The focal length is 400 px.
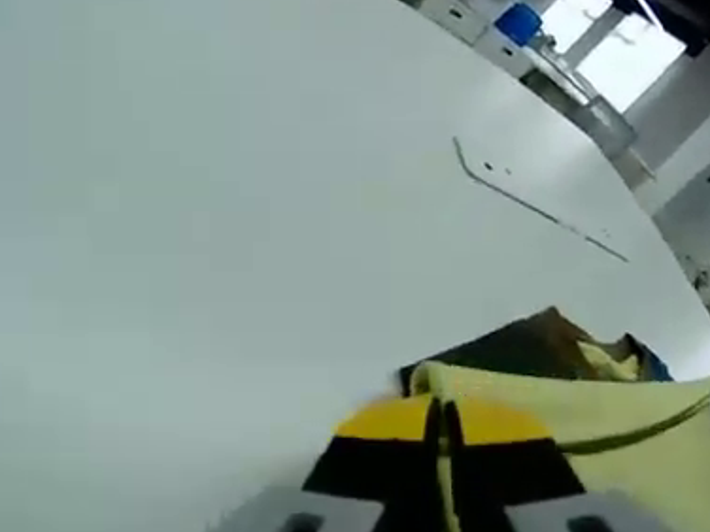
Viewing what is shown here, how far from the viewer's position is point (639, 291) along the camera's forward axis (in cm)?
38.9

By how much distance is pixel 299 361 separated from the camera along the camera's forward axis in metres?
0.14

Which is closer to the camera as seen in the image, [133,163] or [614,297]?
[133,163]

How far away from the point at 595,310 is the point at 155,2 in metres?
0.44

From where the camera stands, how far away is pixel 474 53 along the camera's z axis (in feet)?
2.48

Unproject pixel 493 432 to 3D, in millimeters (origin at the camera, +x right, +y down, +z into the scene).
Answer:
(33, 43, 91)

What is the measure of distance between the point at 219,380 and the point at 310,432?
0.03 m

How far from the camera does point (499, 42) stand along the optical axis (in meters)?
1.96

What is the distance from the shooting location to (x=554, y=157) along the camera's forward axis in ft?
1.74

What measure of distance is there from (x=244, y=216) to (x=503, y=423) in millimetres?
128

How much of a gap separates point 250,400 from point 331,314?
0.05 meters

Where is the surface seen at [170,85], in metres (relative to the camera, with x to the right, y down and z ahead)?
(-0.107, -0.094, 0.187)

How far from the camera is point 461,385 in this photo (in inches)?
5.79

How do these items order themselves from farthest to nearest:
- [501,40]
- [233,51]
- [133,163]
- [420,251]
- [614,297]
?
[501,40]
[614,297]
[233,51]
[420,251]
[133,163]

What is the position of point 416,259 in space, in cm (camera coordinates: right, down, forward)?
(3.2, -0.4, 21.0)

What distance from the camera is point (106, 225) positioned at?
0.417 ft

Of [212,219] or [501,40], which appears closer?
[212,219]

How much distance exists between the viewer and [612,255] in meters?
0.41

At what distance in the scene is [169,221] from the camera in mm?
144

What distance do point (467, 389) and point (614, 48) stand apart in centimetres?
669.5

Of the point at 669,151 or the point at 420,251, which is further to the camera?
the point at 669,151

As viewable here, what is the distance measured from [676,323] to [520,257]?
1.174ft

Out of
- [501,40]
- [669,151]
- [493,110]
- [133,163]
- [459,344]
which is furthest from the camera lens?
[669,151]
